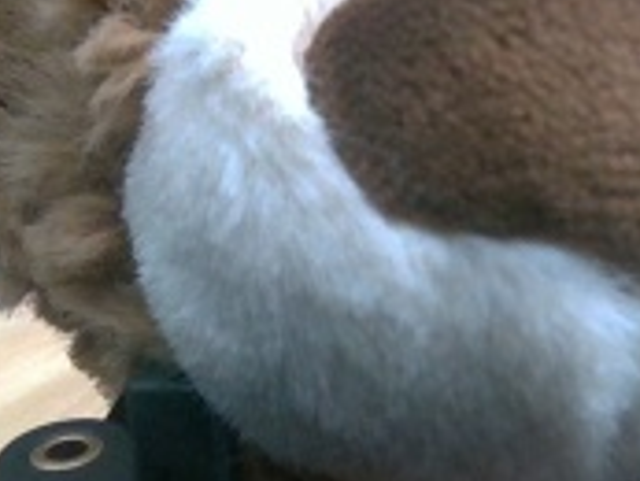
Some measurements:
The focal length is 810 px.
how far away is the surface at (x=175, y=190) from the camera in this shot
about 2.4 in

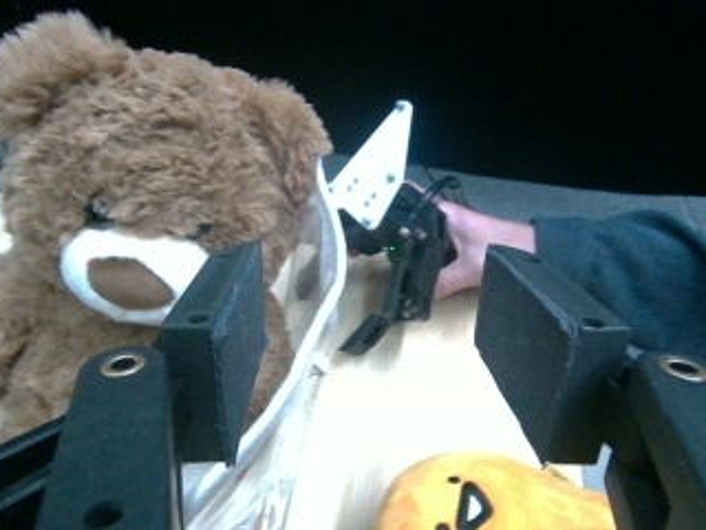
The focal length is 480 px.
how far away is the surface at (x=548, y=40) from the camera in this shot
about 48.1 in

